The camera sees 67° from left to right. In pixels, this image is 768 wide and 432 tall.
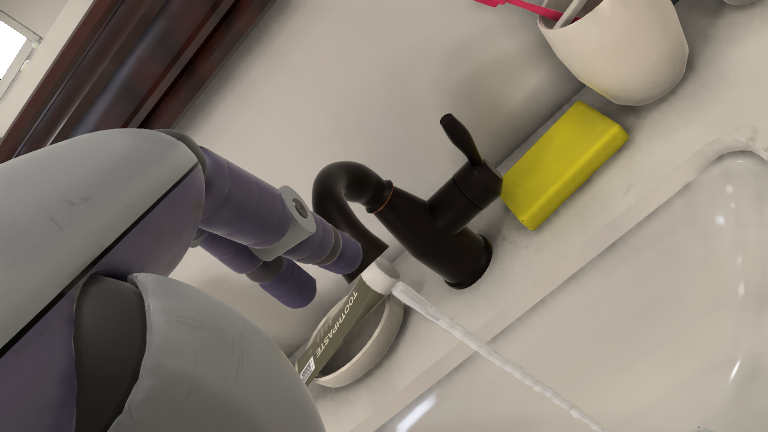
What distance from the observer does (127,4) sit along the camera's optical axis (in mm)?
451

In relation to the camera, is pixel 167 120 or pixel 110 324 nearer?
pixel 110 324

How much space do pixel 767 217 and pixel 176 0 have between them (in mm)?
471

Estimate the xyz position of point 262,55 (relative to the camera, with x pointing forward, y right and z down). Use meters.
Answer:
(0.510, -0.106, -0.140)

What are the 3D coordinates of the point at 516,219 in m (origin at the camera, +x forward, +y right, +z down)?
(0.535, 0.121, 0.003)

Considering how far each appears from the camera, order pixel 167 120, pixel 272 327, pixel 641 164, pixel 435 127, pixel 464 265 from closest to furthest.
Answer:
pixel 641 164 → pixel 167 120 → pixel 464 265 → pixel 435 127 → pixel 272 327

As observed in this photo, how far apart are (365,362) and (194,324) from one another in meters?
0.499

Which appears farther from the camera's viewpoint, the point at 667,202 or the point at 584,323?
the point at 584,323

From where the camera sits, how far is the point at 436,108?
559mm

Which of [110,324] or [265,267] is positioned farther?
[265,267]

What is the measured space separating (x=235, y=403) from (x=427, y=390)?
48.1 centimetres

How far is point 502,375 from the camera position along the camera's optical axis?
0.526 metres

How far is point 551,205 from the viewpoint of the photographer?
49.6 cm

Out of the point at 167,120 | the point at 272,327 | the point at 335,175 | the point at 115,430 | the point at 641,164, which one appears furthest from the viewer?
the point at 272,327

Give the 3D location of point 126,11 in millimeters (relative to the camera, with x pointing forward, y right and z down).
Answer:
(453, -199, -158)

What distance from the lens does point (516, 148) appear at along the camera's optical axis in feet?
1.954

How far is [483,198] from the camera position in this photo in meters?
0.491

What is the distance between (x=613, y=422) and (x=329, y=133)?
1.190 feet

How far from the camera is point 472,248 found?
52.3 centimetres

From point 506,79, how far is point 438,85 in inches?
2.57

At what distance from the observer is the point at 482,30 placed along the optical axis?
52.3 cm

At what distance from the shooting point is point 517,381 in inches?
20.71

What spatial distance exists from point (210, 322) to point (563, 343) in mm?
471
